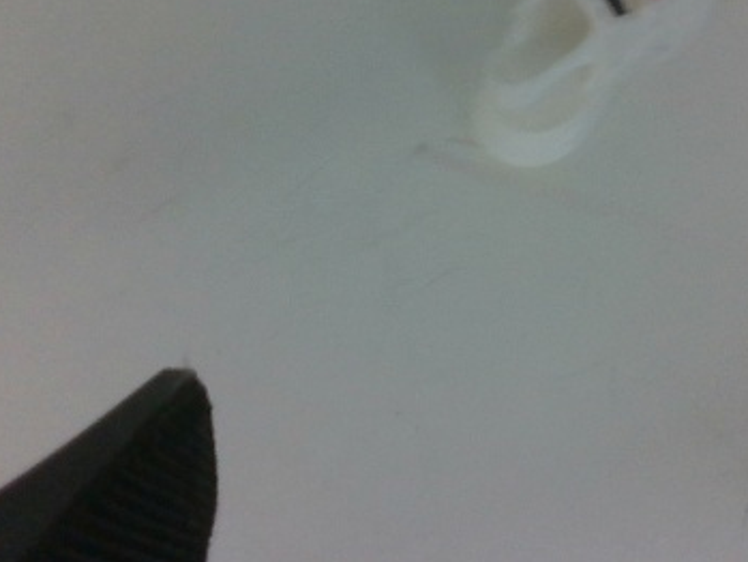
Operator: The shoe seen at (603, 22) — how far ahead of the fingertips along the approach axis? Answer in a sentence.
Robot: Along the gripper's pointing direction, the shoe seen at (603, 22) lies ahead of the fingertips by 24.5 centimetres.
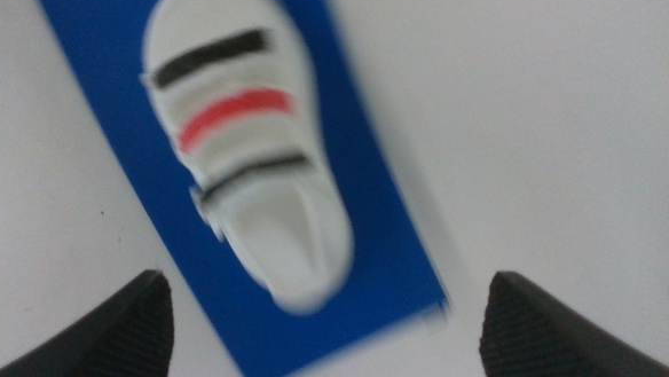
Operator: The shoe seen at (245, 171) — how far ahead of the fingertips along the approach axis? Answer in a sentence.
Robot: Along the gripper's pointing direction, the shoe seen at (245, 171) lies ahead of the fingertips by 7.6 centimetres.
